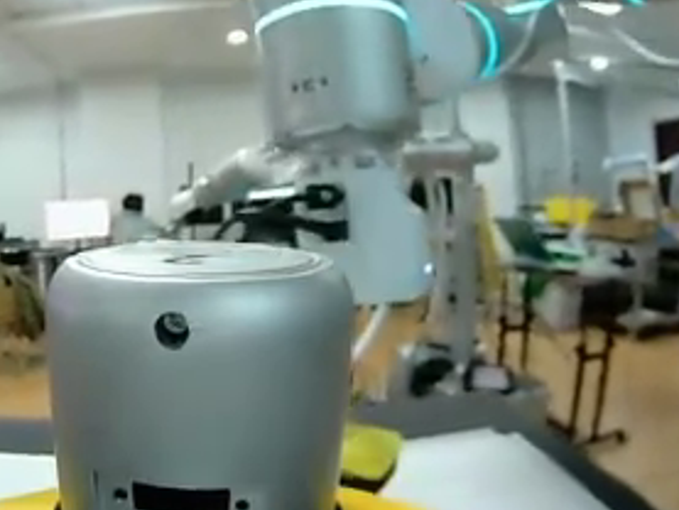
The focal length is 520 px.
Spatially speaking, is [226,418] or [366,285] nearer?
[226,418]

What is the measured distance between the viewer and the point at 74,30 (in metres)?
3.385

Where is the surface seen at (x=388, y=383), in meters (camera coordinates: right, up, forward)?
(0.243, -0.590, 2.369)

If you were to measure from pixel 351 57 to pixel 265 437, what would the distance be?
248 millimetres

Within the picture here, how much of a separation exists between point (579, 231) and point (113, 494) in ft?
15.322

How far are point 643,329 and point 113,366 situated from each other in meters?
4.390

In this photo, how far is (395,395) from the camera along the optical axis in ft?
7.504

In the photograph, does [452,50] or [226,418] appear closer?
[226,418]

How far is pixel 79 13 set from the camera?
3161mm

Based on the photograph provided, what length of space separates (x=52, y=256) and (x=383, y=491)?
4445 millimetres

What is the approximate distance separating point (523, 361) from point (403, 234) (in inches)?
97.25

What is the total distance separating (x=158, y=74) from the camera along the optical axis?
4.560 metres

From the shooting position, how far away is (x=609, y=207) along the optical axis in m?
4.256

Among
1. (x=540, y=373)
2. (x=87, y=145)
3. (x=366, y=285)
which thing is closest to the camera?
(x=366, y=285)

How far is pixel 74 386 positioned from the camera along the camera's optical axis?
0.065 m

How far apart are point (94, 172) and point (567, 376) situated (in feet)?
13.964

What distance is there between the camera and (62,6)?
3.032 metres

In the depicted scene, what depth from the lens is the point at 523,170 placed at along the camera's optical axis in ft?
15.106

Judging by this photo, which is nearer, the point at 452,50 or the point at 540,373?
the point at 452,50

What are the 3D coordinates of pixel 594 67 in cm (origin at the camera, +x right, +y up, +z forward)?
(272.3, 187.0, 465.3)

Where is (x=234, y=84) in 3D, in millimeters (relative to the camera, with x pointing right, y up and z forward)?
(-954, 1642, 4727)

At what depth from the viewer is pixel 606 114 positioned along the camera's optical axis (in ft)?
15.566

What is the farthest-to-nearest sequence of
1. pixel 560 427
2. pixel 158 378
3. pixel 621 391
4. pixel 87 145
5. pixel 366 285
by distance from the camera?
pixel 87 145, pixel 621 391, pixel 560 427, pixel 366 285, pixel 158 378
